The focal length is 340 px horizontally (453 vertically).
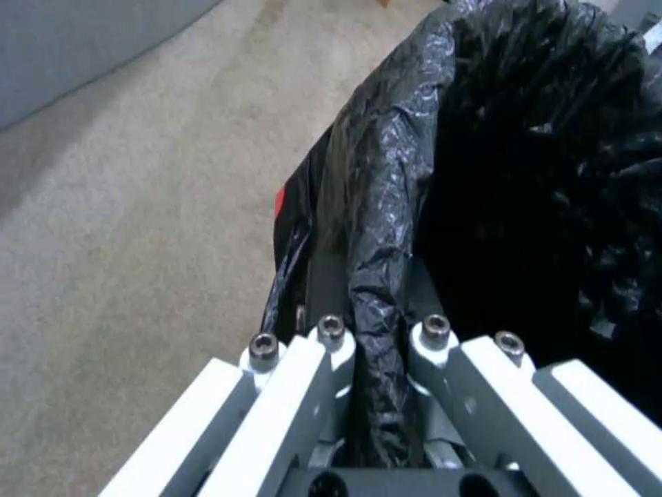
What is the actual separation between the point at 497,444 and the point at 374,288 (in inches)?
1.71

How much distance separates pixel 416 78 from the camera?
12.7 centimetres

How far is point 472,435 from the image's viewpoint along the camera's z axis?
0.078 meters

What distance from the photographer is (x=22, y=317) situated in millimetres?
357

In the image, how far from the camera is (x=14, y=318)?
0.353 m

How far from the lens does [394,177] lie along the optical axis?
111 millimetres

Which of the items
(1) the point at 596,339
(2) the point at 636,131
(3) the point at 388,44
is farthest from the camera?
(3) the point at 388,44

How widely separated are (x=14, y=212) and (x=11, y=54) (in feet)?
0.486

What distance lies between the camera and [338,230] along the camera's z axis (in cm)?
13.1

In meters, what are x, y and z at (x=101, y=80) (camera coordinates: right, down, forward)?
(-0.378, -0.205, 0.547)

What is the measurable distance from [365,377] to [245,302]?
38.5 cm

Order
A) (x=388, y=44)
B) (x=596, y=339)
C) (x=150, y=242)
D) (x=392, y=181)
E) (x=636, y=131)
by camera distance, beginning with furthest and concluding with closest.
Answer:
(x=388, y=44), (x=150, y=242), (x=596, y=339), (x=636, y=131), (x=392, y=181)

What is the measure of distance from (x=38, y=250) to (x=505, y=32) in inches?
19.47

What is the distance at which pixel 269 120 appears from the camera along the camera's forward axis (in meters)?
0.652

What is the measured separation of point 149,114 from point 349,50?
540 millimetres

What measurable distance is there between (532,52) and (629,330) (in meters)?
0.130

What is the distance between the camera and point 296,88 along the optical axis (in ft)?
2.399

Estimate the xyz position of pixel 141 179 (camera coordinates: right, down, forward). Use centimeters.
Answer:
(-27.9, -7.4, 48.8)

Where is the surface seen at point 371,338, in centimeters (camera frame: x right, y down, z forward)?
(1.1, 1.9, 9.6)

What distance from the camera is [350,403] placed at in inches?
3.87

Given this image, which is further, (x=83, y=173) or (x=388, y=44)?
(x=388, y=44)

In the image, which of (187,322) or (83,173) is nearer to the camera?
(187,322)

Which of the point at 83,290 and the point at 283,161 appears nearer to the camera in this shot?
the point at 83,290
